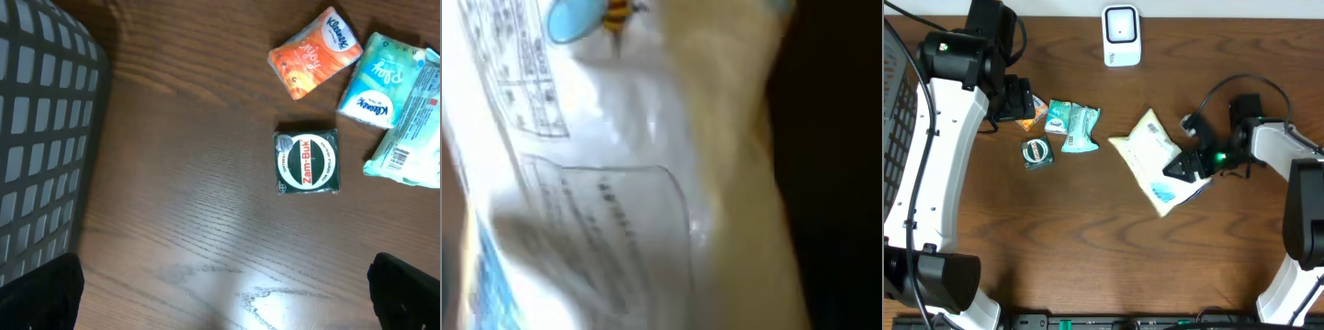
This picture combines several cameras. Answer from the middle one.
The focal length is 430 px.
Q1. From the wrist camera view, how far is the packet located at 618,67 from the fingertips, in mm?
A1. 50

